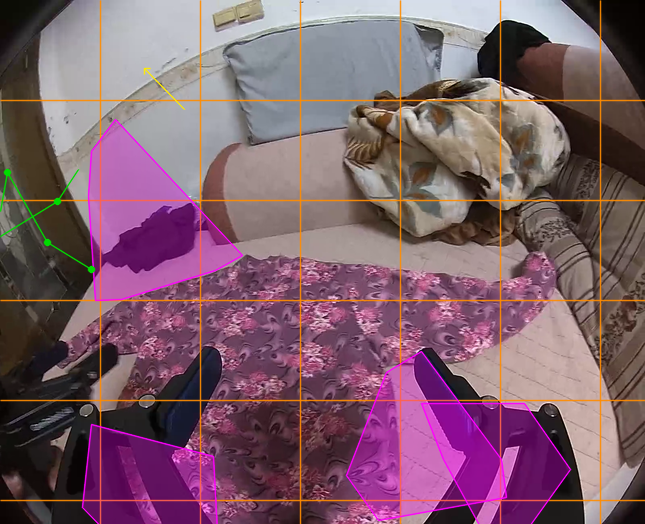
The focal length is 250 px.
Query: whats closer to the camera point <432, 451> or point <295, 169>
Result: Going with point <432, 451>.
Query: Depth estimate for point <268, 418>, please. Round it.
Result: I'd estimate 26 centimeters.
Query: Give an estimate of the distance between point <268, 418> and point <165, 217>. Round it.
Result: roughly 60 centimeters
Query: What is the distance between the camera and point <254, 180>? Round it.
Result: I'd estimate 57 centimeters.
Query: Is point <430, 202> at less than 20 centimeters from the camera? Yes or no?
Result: no
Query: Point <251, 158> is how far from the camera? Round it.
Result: Point <251, 158> sits about 59 centimeters away.
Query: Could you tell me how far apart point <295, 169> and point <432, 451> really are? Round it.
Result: About 60 centimeters, straight-line.
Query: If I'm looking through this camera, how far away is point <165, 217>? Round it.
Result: That's 59 centimeters.
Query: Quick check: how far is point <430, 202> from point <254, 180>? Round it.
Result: About 41 centimeters, straight-line.
